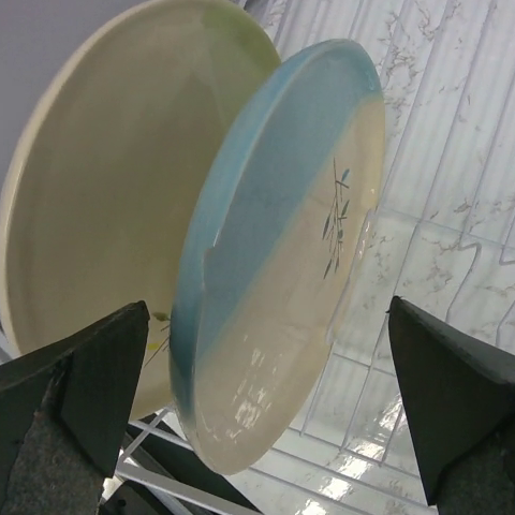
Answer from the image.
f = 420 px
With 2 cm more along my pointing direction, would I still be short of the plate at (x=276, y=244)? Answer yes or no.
Yes.
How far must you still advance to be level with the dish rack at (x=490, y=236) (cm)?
13.0
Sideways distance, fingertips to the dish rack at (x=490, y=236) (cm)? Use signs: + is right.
+16.6
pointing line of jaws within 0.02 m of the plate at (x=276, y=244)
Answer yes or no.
Yes.
